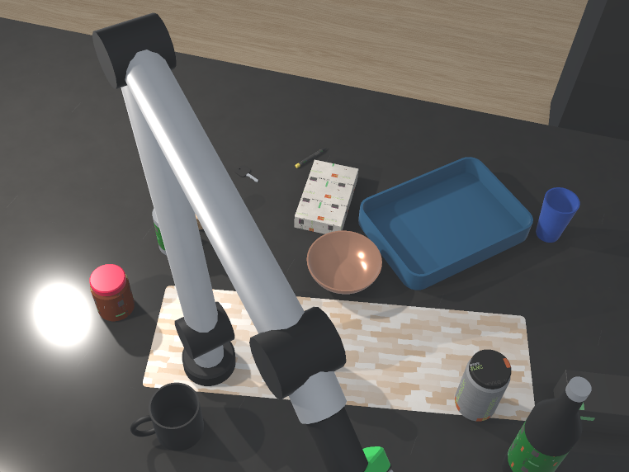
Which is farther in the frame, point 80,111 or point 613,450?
point 80,111

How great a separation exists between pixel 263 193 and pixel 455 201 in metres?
0.413

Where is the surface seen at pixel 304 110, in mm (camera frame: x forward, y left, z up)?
(1795, 24, 299)

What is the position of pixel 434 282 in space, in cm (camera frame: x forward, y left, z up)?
(149.0, -23.7, -9.2)

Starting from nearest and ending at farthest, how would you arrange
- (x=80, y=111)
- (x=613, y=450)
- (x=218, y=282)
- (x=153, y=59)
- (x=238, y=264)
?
(x=238, y=264), (x=153, y=59), (x=613, y=450), (x=218, y=282), (x=80, y=111)

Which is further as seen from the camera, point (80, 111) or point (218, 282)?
point (80, 111)

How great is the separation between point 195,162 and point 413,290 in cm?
74.2

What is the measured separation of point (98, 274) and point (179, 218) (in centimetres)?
36.2

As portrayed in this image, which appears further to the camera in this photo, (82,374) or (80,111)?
(80,111)

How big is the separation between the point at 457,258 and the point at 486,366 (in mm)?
297

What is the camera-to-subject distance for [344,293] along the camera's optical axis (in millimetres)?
1429

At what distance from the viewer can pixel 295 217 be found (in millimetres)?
1545

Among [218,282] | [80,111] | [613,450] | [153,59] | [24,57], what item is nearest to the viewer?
[153,59]

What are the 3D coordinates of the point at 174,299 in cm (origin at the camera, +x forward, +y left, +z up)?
(145.2, 26.9, -12.3)

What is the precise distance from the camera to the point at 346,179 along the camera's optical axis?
161.1 cm

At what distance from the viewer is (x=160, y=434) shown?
4.036 feet

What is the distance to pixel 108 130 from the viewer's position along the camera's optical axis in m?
1.730

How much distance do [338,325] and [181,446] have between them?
366 mm

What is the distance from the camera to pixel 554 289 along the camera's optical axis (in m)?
1.497

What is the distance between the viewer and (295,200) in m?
1.619

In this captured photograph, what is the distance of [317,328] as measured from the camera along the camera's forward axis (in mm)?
784

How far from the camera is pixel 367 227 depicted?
1544mm

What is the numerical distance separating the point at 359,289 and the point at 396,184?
33.0 centimetres
